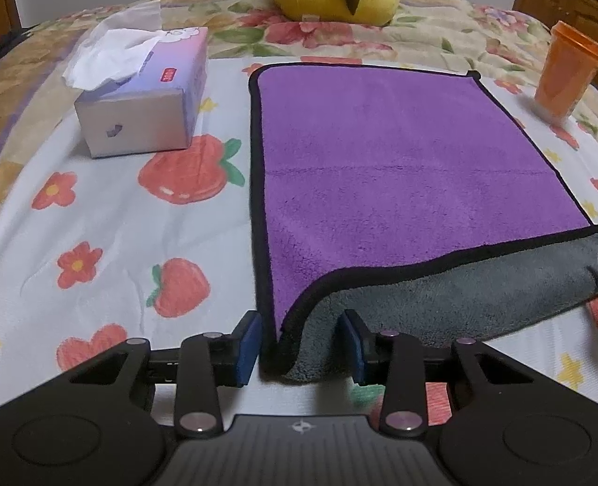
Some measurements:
I'm trying to figure out if the surface at (490, 283) or the surface at (328, 107) is closer to the camera. Which?
The surface at (490, 283)

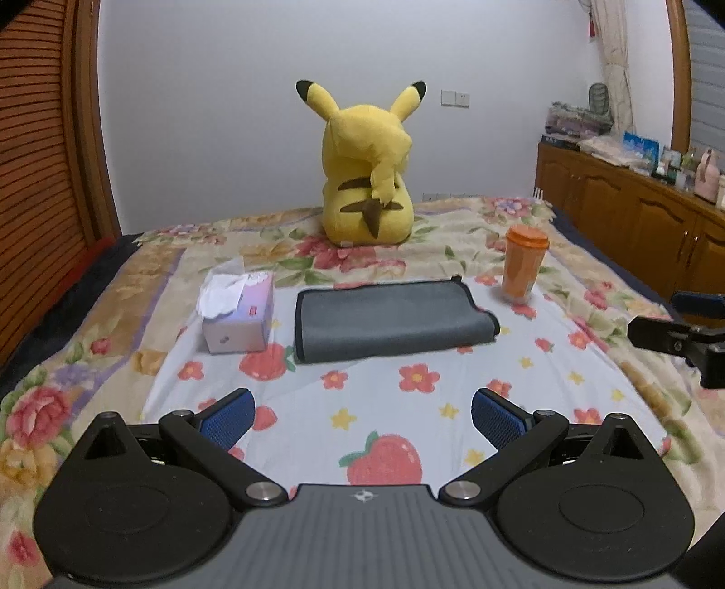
I'm trying to figure out if the surface at (427, 451) or the surface at (121, 212) is closer to the camera. Which?
The surface at (427, 451)

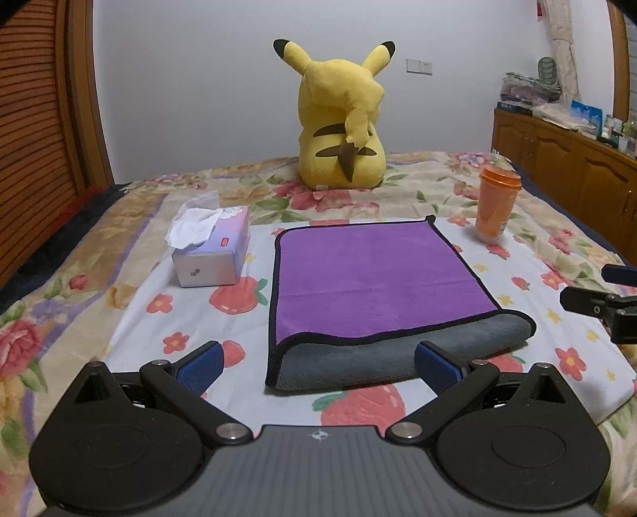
I'm trying to figure out if the surface at (210, 315) or the surface at (140, 189) is closer to the camera. Which?
The surface at (210, 315)

